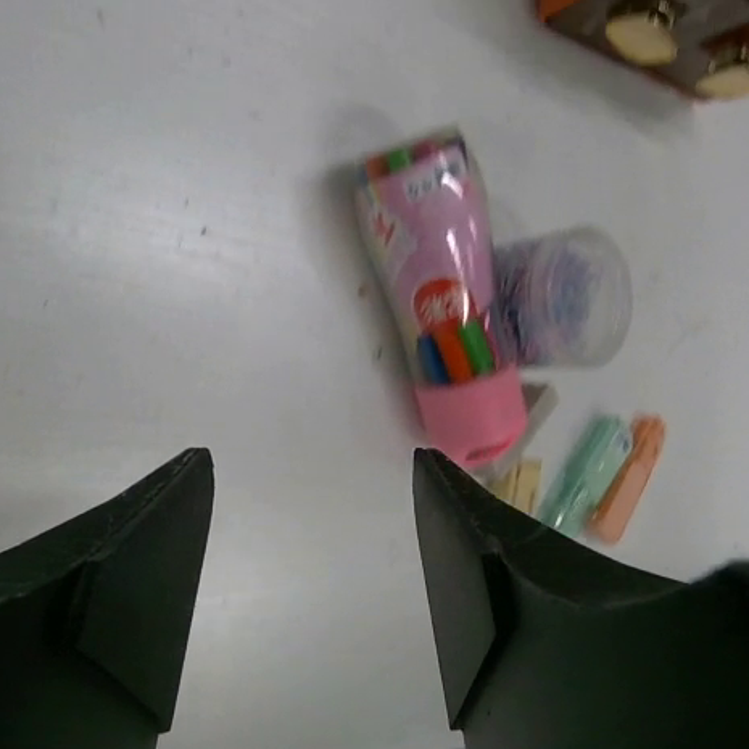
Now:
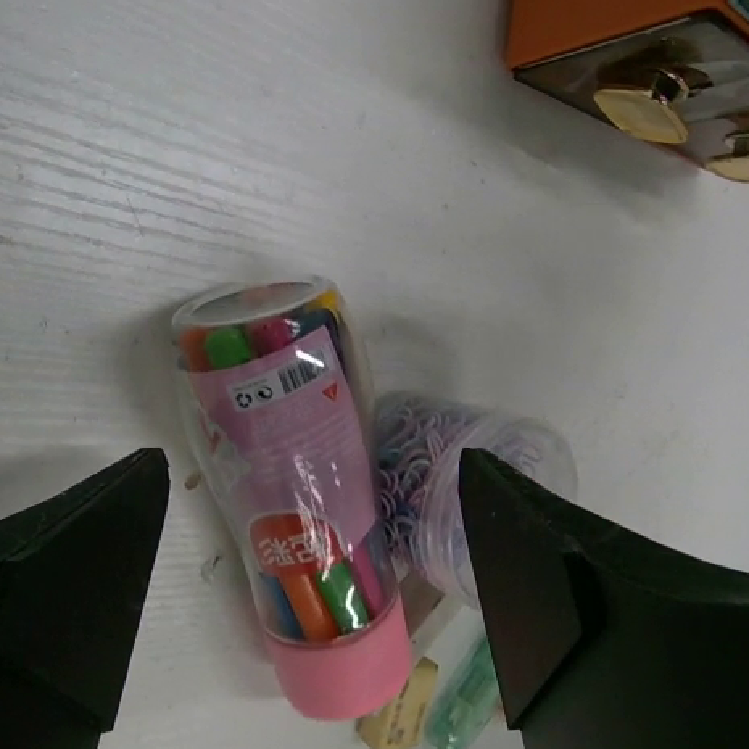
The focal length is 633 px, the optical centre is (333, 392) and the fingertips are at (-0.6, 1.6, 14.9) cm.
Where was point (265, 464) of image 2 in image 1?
[426, 238]
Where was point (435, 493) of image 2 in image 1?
[533, 281]
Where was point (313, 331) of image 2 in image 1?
[452, 147]
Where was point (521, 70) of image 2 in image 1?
[551, 19]
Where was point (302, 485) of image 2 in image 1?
[450, 255]
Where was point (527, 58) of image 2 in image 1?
[554, 8]
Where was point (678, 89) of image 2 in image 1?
[666, 18]
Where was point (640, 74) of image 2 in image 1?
[638, 2]
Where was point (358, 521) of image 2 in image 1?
[485, 292]
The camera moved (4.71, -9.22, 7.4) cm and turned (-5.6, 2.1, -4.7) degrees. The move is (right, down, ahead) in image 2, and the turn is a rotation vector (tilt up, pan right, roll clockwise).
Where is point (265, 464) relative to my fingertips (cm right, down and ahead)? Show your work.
Match in image 1: (426, 238)
Lens distortion: small
With the camera's turn undone = (426, 238) rotated by (5.6, -2.1, 4.7) degrees = (420, 179)
Shift in y = 179 − 464 = -285 px
Pixels from centre = 179 − 392 = -213 px
Depth = (focal length × move down − pixels from centre × move ahead) ÷ shift = (633 × (-9.22) − (-213) × 7.4) ÷ (-285) = (-5836.26 − (-1576.2)) ÷ (-285) = -4260.06 ÷ (-285) = 14.9 cm
Right of the camera = (x − centre x) × depth ÷ focal length = (265 − 333) × 14.9 ÷ 633 = -1.6 cm
Down from the camera = (y − centre y) × depth ÷ focal length = (464 − 392) × 14.9 ÷ 633 = 1.7 cm
From the fingertips = (right, down, depth) − fingertips = (-1.6, 1.7, 14.9) − (-0.6, 1.6, 14.9) = (-1.0, 0.1, 0.0) cm
Would closing now pinch that exact spot? yes
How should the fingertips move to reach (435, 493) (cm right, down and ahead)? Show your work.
Match in image 1: (533, 281)
Lens distortion: small
With the camera's turn undone = (533, 281) rotated by (5.6, -2.1, 4.7) degrees = (523, 234)
Shift in y = 234 − 493 = -259 px
Pixels from centre = 234 − 392 = -158 px
Depth = (focal length × move down − pixels from centre × move ahead) ÷ shift = (633 × (-9.22) − (-158) × 7.4) ÷ (-259) = (-5836.26 − (-1169.2)) ÷ (-259) = -4667.06 ÷ (-259) = 18.0 cm
Right of the camera = (x − centre x) × depth ÷ focal length = (435 − 333) × 18.0 ÷ 633 = 2.9 cm
Down from the camera = (y − centre y) × depth ÷ focal length = (493 − 392) × 18.0 ÷ 633 = 2.9 cm
From the fingertips = (right, down, depth) − fingertips = (2.9, 2.9, 18.0) − (-0.6, 1.6, 14.9) = (3.5, 1.3, 3.1) cm
Would closing now pinch that exact spot? no
